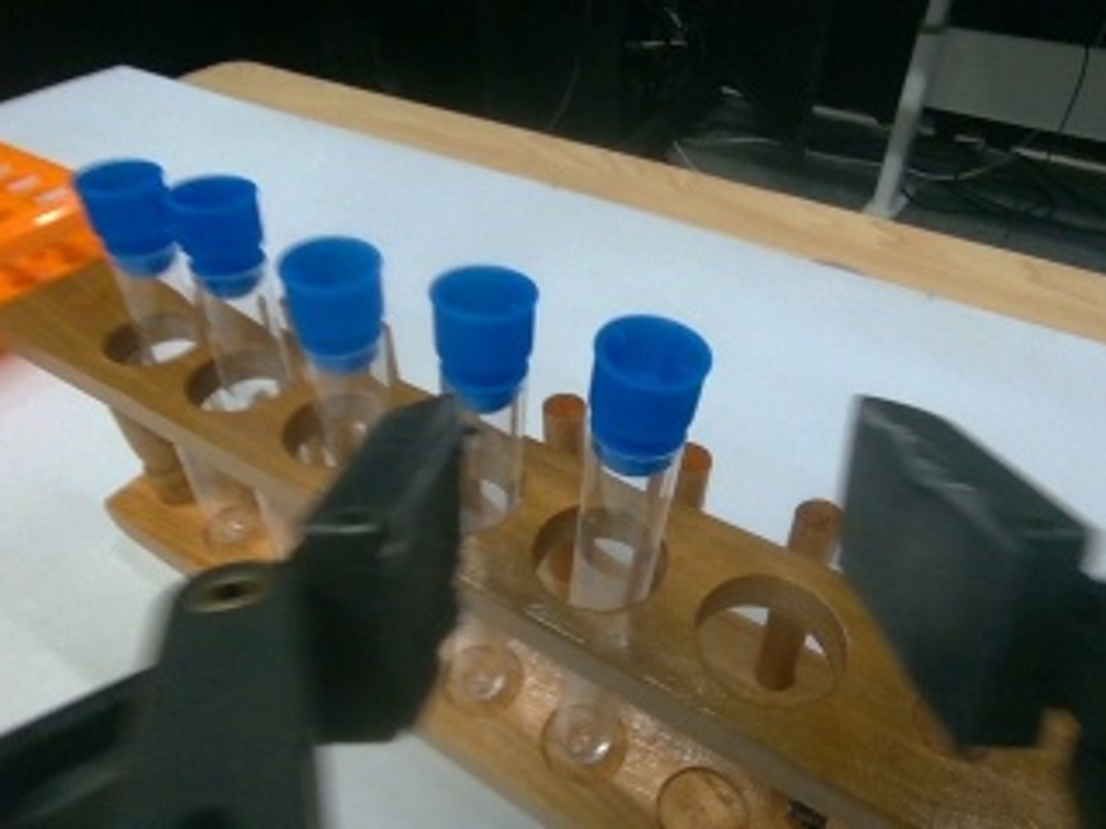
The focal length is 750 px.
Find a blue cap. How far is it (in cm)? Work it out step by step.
Pixel: (482, 295)
Edges: (437, 340), (530, 340)
Apparent span = 530 − 437 = 93 px
True span ≈ 1.4 cm
Distance = focal length × true span ÷ apparent span = 750 × 1.4 ÷ 93 = 11.3 cm
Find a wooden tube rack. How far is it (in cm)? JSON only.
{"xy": [744, 751], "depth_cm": 10.6}
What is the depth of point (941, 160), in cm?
184.7
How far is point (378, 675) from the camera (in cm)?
7.4
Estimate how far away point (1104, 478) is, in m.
0.253
